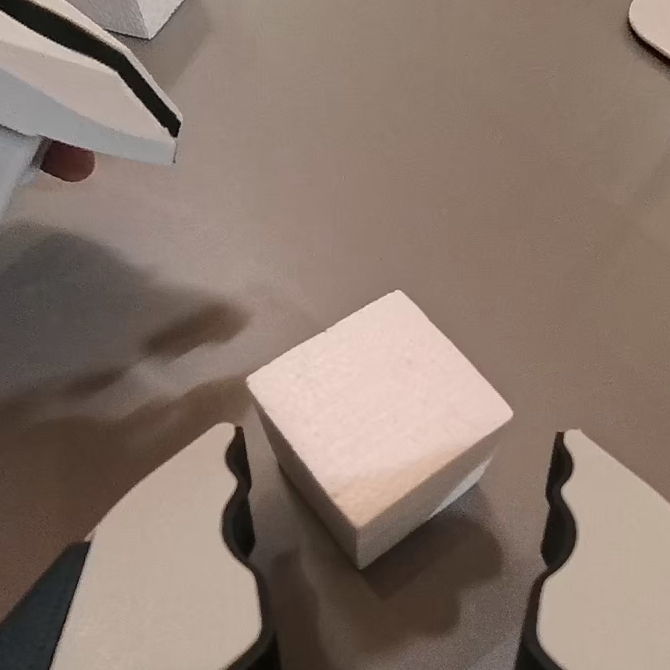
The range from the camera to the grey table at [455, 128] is 26.6 cm.
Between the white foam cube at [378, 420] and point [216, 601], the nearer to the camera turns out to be point [216, 601].
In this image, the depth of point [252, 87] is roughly 28.3 cm.
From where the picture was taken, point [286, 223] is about 23.4 cm away.
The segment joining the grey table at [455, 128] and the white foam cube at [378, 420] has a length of 18.2 cm.
